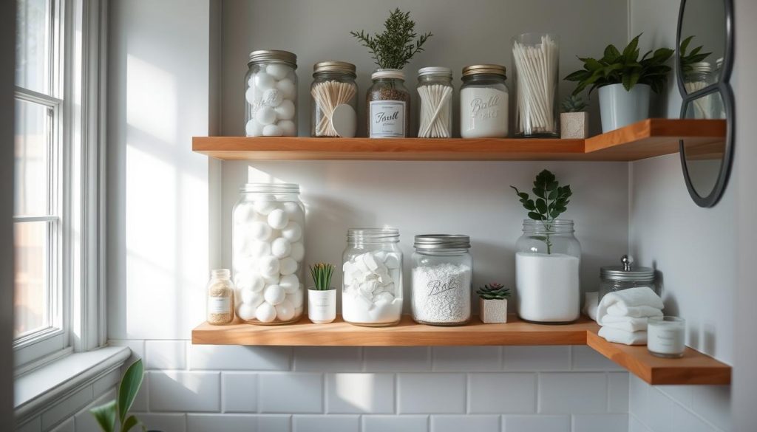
Tell me if the jar with white powder at x=372, y=278 would slide into a 0.04 meters opening without touching the sides. Answer yes or no.
No

How wide is the jar filled with cotton balls at x=268, y=252 from the gripper's point of view, in meters?
Approximately 0.11 meters

The glass mason jar with metal lid at x=442, y=279 — how wide is it in reality, in meters?
Approximately 0.09 meters

Figure out the length of the jar with white powder at x=372, y=278. Measure in meters.
Approximately 0.15 meters

